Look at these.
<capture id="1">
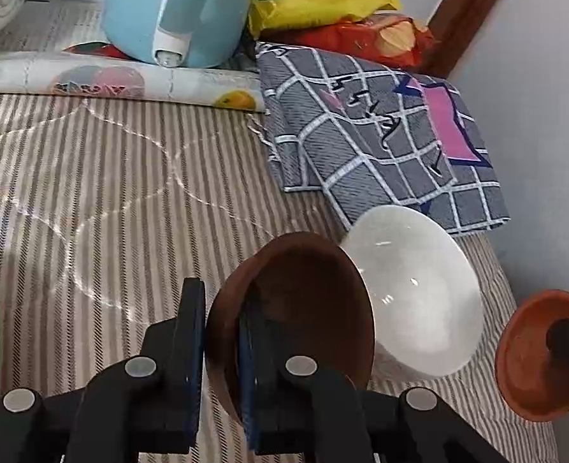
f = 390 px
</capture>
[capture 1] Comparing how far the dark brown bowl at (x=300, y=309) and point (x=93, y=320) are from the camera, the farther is point (x=93, y=320).
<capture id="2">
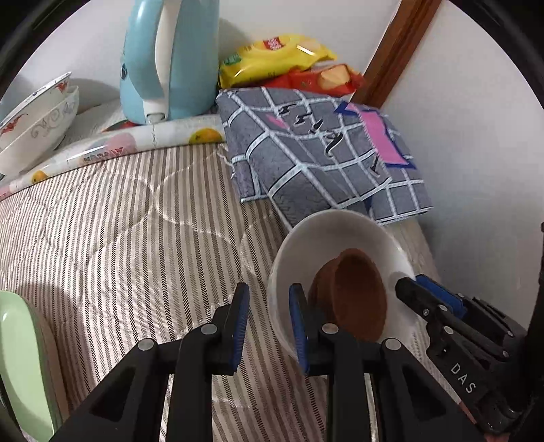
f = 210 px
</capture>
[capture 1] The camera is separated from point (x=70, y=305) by 20 cm.
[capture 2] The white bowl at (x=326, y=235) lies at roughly 15 cm from the camera.
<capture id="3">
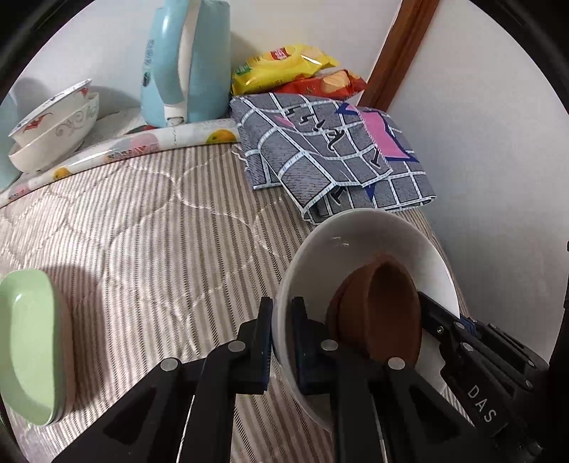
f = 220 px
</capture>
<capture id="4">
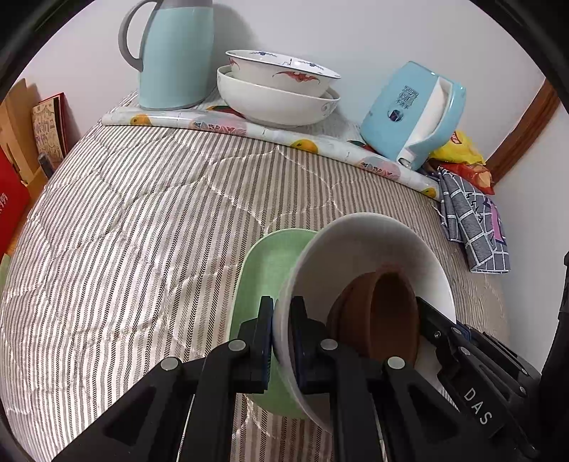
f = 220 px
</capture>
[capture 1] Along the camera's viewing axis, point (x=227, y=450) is 19 cm out.
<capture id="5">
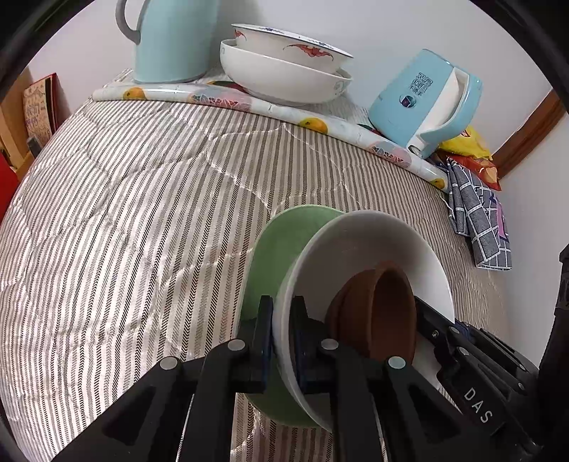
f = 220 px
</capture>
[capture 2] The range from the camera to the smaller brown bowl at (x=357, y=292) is 14 cm.
